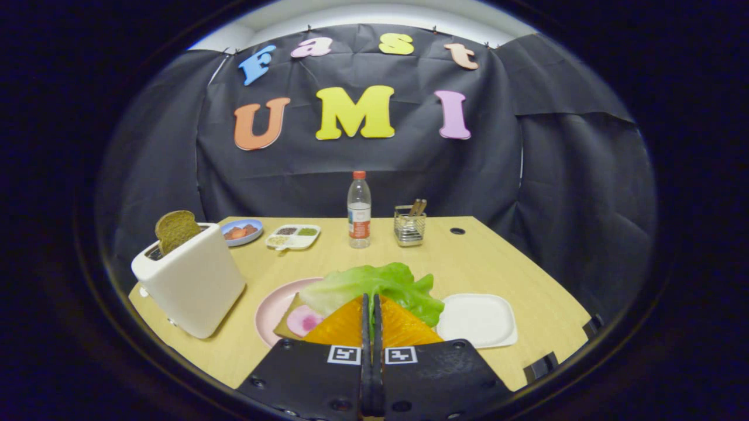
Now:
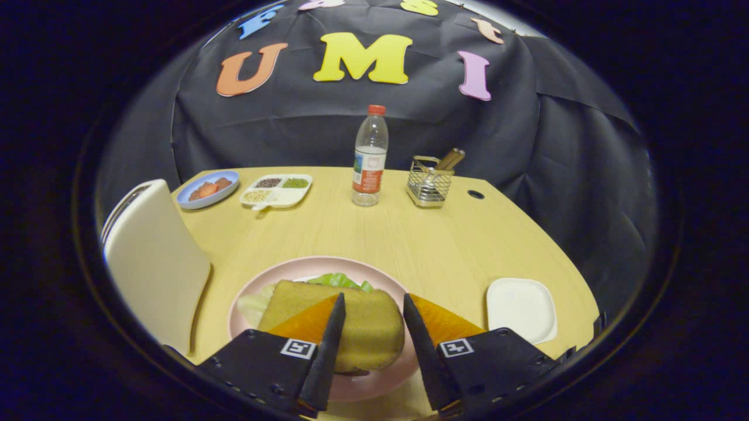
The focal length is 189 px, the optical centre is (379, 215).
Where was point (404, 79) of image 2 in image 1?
[391, 132]
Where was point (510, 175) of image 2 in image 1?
[502, 205]
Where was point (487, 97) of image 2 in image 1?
[466, 135]
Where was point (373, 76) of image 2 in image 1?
[365, 133]
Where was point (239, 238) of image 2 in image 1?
[266, 269]
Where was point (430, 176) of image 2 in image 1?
[409, 221]
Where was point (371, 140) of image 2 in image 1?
[357, 198]
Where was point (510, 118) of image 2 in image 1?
[492, 151]
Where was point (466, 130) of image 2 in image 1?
[452, 171]
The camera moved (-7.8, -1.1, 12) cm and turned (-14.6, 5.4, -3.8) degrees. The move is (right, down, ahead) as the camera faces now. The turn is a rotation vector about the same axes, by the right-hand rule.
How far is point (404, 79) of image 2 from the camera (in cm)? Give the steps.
In image 1: (391, 132)
Lens distortion: too large to triangulate
Estimated depth ≈ 52.9 cm
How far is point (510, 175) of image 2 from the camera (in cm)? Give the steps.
In image 1: (502, 205)
Lens distortion: too large to triangulate
Estimated depth ≈ 76.2 cm
